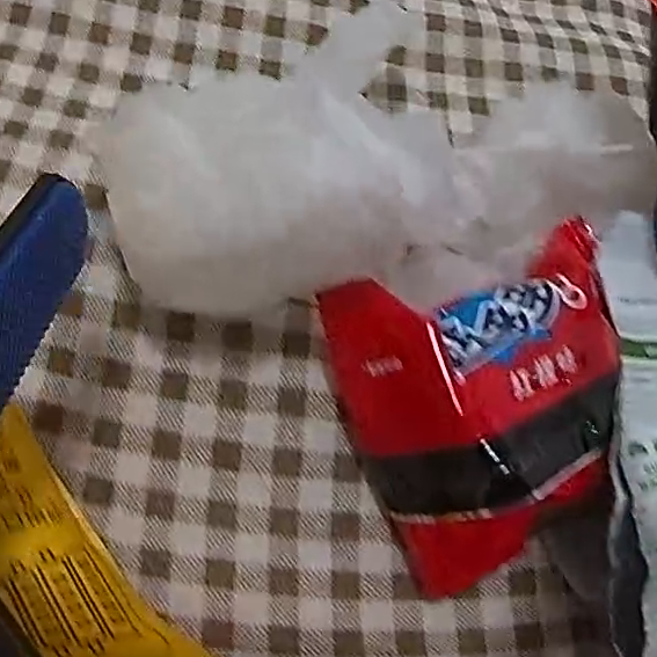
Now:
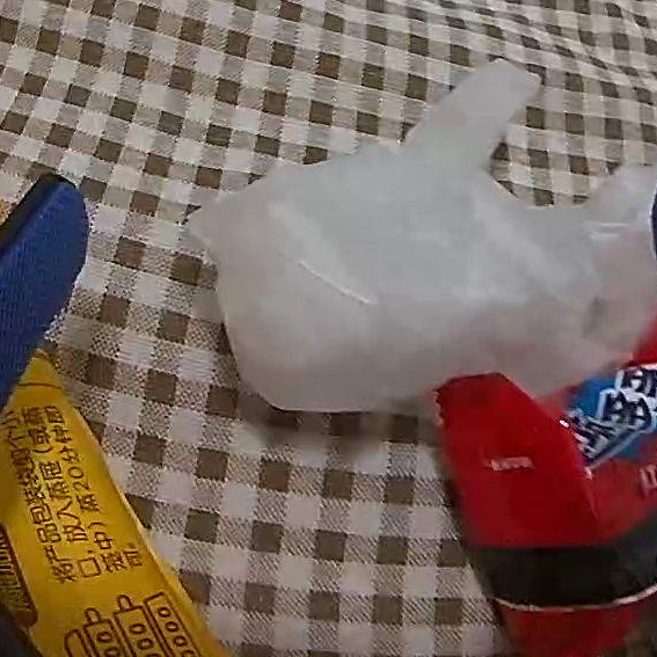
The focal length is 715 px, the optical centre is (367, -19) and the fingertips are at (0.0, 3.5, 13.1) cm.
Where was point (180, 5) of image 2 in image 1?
out of view
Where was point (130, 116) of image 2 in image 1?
[52, 67]
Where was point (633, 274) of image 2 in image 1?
[518, 198]
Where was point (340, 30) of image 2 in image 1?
out of view
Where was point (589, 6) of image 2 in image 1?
out of view
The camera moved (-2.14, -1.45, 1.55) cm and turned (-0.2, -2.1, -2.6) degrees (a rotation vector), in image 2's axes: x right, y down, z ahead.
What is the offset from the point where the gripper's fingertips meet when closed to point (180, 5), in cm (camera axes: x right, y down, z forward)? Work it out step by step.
Same point in image 1: out of view, so can't triangulate
Depth ~ 19.8 cm
Right of the camera = (x - centre x) * depth / focal length = (180 - 367) * 19.8 / 715 = -5.2 cm
Down from the camera = (y - centre y) * depth / focal length = (5 - (-19)) * 19.8 / 715 = 0.7 cm
From the fingertips = (right, down, depth) - fingertips = (-5.2, 0.7, 19.8) - (0.0, 3.5, 13.1) = (-5.2, -2.8, 6.7) cm
Would closing now pinch that exact spot? no
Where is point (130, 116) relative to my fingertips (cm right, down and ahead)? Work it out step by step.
Same point in image 1: (52, 67)
Lens distortion: large, but it has little effect on this depth
With the camera's turn undone = (52, 67) rotated by (0.2, 2.1, 2.6) degrees = (79, 50)
Parallax in y = 50 - 116 = -66 px
Pixels from centre = 50 - (-19) = 69 px
Depth = (focal length * move down - pixels from centre * move ahead) / parallax = (715 * (-1.45) - 69 * 1.55) / (-66) = (-1036.75 - 106.95) / (-66) = -1143.7 / (-66) = 17.3 cm
Right of the camera ~ -6.1 cm
Down from the camera ~ 3.5 cm
From the fingertips = (right, down, depth) - fingertips = (-6.1, 3.5, 17.3) - (0.0, 3.5, 13.1) = (-6.1, 0.0, 4.2) cm
Would closing now pinch that exact spot? no
